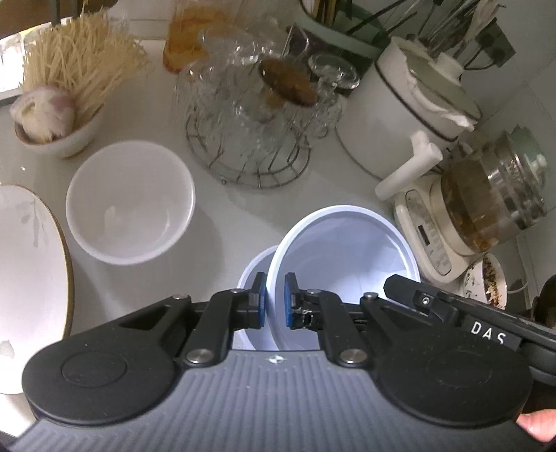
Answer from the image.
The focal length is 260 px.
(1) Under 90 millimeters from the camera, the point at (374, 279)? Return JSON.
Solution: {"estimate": false}
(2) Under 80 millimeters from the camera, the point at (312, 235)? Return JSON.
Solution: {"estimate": false}
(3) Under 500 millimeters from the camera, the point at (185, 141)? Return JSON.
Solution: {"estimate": true}
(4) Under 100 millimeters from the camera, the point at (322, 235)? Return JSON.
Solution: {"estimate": false}
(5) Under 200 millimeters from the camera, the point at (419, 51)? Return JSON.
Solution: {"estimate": false}
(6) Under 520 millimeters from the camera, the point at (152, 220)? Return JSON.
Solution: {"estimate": true}
